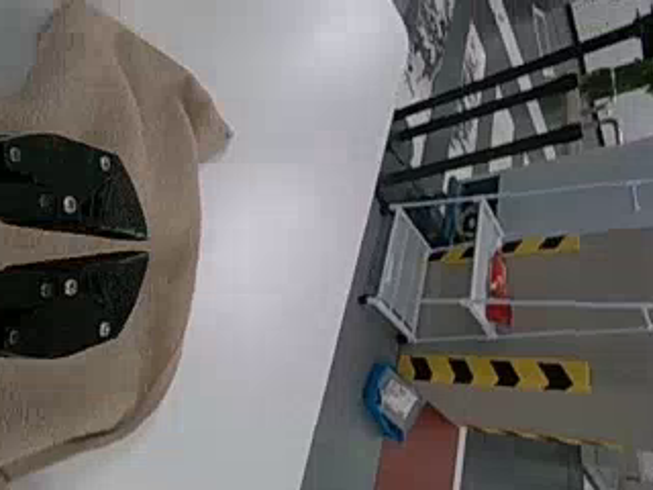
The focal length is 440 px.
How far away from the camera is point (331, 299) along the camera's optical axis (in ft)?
1.555

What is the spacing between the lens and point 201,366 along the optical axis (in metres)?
0.335

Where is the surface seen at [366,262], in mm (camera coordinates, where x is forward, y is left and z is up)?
(2094, -182, -81)

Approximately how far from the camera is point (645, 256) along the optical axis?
186.6cm

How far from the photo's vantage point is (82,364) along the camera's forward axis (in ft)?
0.846

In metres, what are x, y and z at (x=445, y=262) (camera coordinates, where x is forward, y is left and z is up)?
(2.387, -0.625, -0.091)

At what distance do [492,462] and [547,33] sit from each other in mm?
6533

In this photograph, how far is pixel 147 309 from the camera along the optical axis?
0.297 metres

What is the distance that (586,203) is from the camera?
7.157 ft

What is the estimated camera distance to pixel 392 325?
221.9 centimetres

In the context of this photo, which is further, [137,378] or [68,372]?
[137,378]

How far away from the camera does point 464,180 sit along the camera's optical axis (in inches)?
108.67

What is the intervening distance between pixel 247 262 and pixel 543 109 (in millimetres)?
6844

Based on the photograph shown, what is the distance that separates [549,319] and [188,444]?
1904 mm

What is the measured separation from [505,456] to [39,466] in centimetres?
365.4

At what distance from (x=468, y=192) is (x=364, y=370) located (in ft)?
4.263

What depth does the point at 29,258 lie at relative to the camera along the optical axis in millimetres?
243

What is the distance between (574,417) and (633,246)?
2.541 ft

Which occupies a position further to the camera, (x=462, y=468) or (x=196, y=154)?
(x=462, y=468)

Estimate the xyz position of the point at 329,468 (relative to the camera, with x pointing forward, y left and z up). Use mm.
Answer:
(1693, -9, -854)

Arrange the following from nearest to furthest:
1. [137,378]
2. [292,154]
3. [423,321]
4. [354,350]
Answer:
[137,378], [292,154], [354,350], [423,321]

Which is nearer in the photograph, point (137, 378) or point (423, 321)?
point (137, 378)

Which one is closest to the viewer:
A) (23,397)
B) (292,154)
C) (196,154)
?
(23,397)
